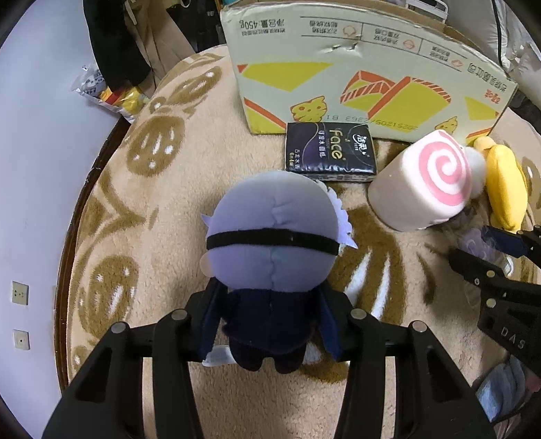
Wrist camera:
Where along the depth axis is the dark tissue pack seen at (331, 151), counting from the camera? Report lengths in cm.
13.5
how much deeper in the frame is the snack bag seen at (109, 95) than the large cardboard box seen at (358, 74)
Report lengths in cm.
46.0
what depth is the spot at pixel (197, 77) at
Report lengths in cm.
25.4
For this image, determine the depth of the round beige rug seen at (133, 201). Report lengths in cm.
18.7
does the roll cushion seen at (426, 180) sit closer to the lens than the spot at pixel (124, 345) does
Nope.
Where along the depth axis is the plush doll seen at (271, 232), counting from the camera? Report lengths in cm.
8.2
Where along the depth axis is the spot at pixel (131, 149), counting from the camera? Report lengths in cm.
21.5
